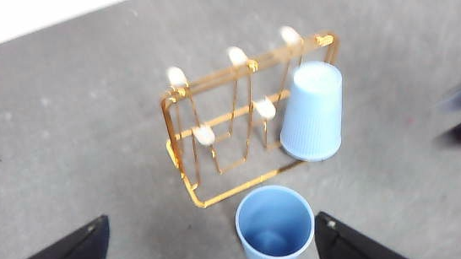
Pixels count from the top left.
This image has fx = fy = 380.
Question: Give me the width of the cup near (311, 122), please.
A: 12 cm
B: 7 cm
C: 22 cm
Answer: B

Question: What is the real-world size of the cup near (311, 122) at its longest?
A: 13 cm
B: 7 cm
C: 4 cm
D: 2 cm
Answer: A

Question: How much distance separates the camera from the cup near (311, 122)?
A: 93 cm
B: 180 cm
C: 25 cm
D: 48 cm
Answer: D

